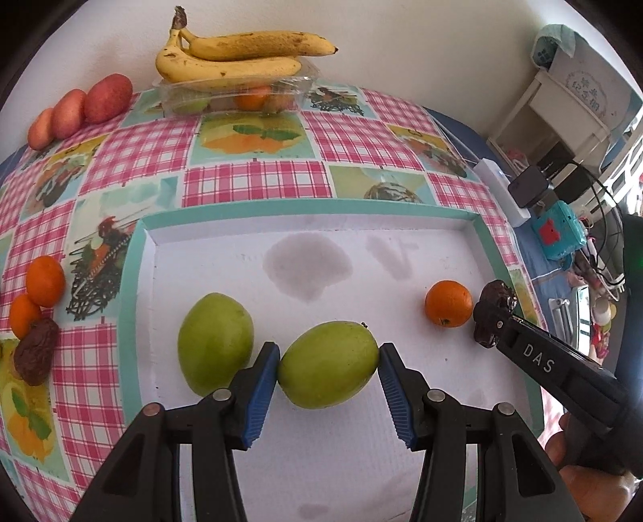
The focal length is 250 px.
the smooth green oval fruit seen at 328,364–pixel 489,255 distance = 20.2 centimetres
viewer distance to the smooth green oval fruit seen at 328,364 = 9.8 centimetres
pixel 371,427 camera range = 13.3 centimetres
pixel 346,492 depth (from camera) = 11.1 centimetres
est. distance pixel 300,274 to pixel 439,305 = 9.6 centimetres
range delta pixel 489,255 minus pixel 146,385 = 10.1 centimetres
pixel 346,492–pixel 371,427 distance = 4.8 centimetres
